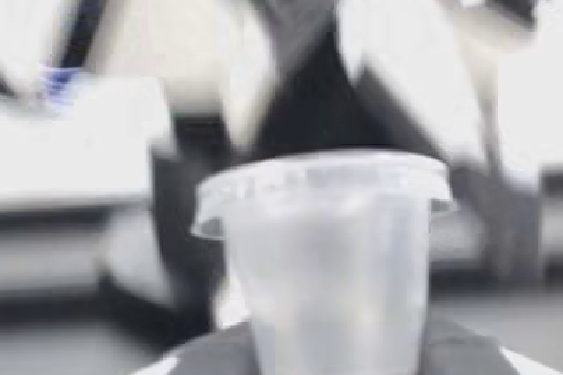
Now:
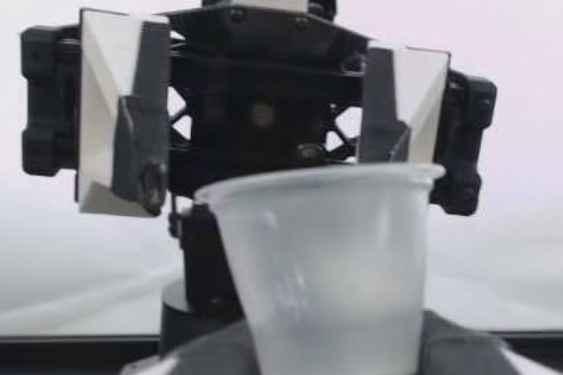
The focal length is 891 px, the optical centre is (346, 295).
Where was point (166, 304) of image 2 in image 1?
[155, 155]
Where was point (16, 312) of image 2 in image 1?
[9, 189]
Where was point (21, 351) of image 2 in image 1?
[15, 223]
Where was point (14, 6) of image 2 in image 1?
out of view
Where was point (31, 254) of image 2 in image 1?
[18, 126]
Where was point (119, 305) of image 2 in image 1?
[115, 176]
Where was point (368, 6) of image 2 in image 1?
out of view
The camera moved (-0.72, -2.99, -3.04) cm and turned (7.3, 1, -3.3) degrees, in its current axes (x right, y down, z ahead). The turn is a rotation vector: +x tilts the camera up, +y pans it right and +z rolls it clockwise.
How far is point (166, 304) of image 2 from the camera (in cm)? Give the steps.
Match in image 1: (155, 155)
Lens distortion: small
Without the rotation = (155, 155) rotated by (-7.3, -1, 3.3) degrees = (146, 258)
Parallax in y = 258 - 304 = -46 px
Pixels from centre = 258 - 295 = -37 px
Depth = (focal length * move down - pixels from centre * move ahead) / parallax = (891 * (-2.99) - (-37) * (-3.04)) / (-46) = (-2664.09 - 112.48) / (-46) = -2776.57 / (-46) = 60.4 cm
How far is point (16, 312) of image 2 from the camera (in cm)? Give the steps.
Match in image 1: (9, 189)
Lens distortion: small
Without the rotation = (9, 189) rotated by (-7.3, -1, 3.3) degrees = (-3, 283)
Parallax in y = 283 - 312 = -29 px
Pixels from centre = 283 - 295 = -12 px
Depth = (focal length * move down - pixels from centre * move ahead) / parallax = (891 * (-2.99) - (-12) * (-3.04)) / (-29) = (-2664.09 - 36.48) / (-29) = -2700.57 / (-29) = 93.1 cm
